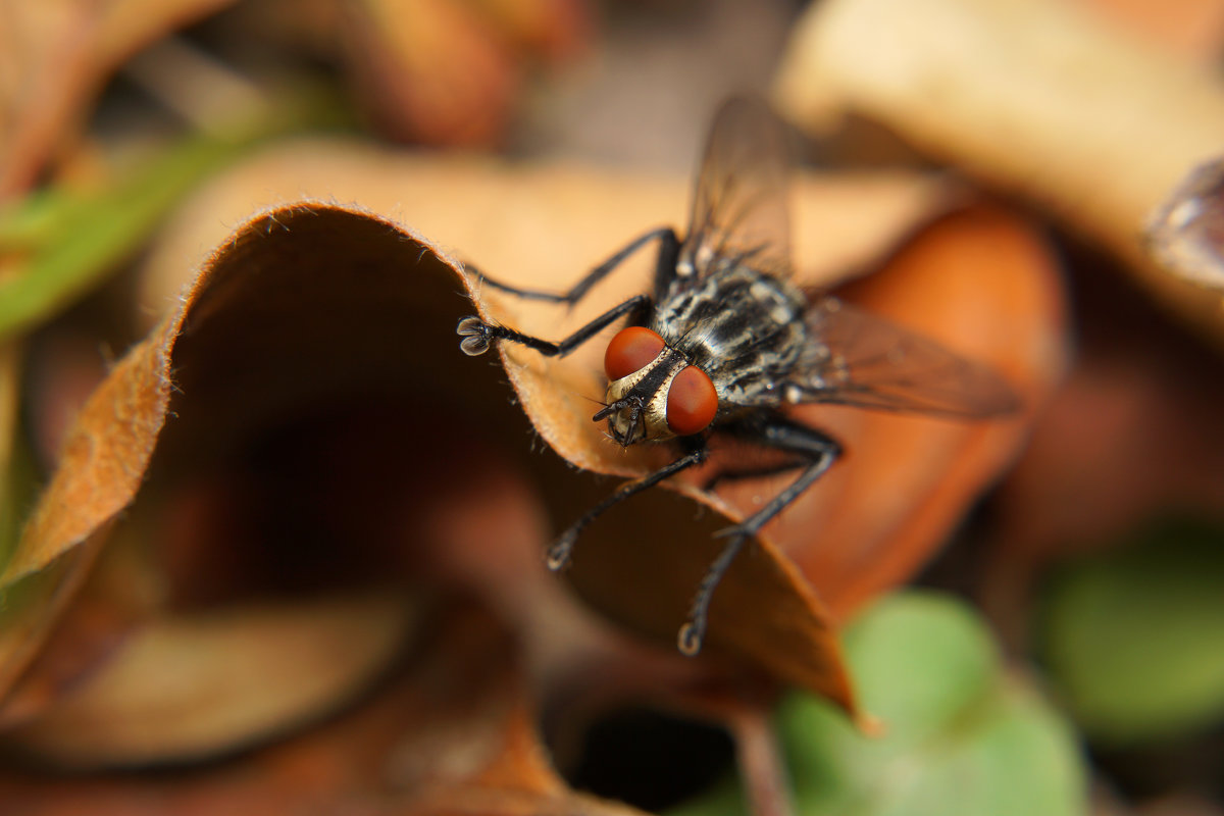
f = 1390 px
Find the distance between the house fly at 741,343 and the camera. 34 mm.
